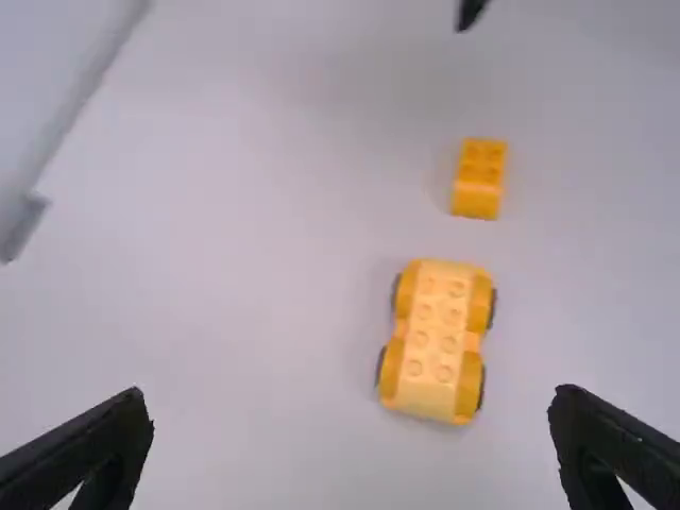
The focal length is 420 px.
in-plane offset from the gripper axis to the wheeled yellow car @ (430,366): 4.4 cm right and 7.8 cm down.
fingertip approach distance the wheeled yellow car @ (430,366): 10.6 cm.
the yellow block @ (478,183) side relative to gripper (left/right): Right.
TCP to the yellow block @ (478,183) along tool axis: 20.3 cm.
